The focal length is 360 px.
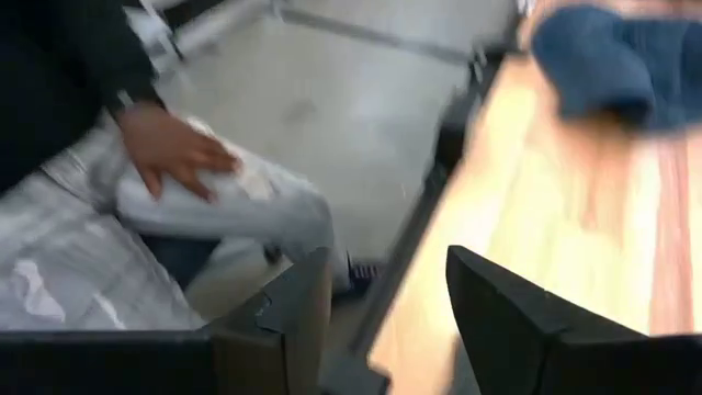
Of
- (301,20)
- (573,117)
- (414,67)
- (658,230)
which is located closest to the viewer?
(658,230)

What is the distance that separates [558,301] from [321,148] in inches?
55.82

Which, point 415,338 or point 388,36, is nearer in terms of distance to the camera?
point 415,338

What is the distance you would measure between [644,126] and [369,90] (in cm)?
144.0

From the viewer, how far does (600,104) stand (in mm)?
367

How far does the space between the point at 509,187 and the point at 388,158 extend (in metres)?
1.100

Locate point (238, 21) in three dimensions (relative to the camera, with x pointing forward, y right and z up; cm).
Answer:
(216.2, -70.0, 109.2)

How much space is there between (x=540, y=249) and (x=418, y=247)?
9.4cm

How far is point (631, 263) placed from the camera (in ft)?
0.863

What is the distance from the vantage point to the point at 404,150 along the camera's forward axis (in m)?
1.420

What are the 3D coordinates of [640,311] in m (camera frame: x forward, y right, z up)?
(0.242, 0.198, -0.077)

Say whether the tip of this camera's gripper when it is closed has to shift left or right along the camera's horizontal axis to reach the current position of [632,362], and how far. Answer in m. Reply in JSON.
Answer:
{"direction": "right", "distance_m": 0.023}

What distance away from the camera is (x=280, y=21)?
2139 millimetres

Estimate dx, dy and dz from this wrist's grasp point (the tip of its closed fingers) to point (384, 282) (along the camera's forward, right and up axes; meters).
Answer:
(0.152, 0.013, -0.042)

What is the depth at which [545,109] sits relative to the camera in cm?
36.8

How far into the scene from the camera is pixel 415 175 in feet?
4.399

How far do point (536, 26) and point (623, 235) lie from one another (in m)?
0.287

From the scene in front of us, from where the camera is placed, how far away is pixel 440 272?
265 mm

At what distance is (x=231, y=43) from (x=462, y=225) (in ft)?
6.896

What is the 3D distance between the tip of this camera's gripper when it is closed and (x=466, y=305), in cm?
2.9

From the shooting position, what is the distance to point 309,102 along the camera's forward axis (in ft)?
5.399

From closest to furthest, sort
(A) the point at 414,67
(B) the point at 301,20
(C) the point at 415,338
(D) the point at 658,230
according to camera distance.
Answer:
1. (C) the point at 415,338
2. (D) the point at 658,230
3. (A) the point at 414,67
4. (B) the point at 301,20

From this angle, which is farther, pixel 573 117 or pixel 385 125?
pixel 385 125

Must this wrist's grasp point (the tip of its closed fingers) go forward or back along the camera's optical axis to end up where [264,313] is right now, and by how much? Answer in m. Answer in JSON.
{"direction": "back", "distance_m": 0.044}

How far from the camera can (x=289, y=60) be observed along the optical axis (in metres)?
1.878

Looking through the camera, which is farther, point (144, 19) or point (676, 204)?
point (144, 19)

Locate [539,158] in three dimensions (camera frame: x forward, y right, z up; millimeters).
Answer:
(328, 173, 38)
